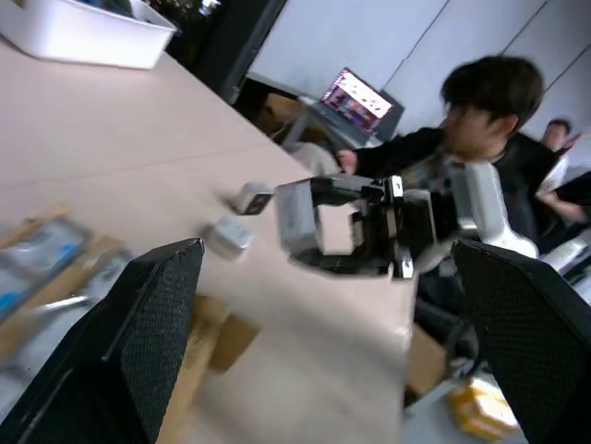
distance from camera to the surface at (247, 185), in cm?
45.5 centimetres
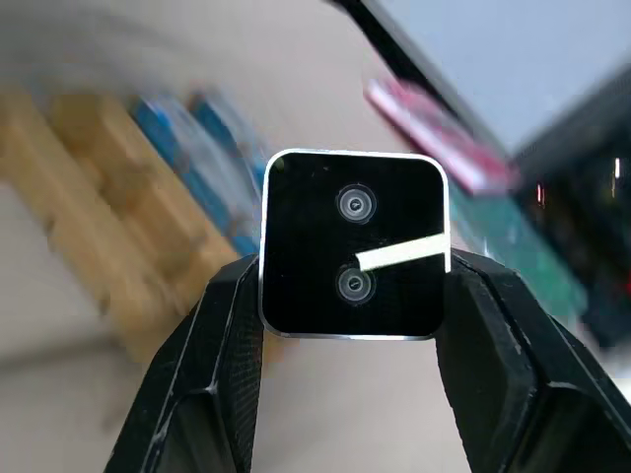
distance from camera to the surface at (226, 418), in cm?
6.3 centimetres
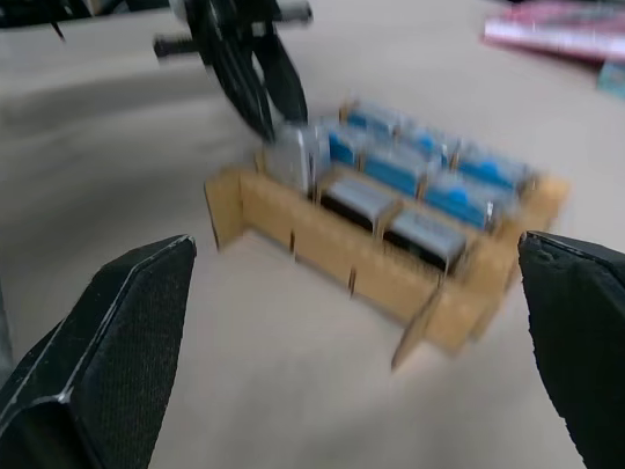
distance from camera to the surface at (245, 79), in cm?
26.6 centimetres
